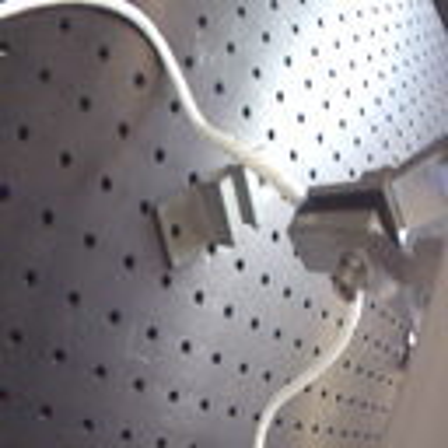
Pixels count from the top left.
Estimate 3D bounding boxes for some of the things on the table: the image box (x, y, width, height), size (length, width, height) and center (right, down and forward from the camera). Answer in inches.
- metal bracket: [158, 164, 108, 102], [2.2, 1.2, 1.1], [-0.3, -0.1, 8.4] in

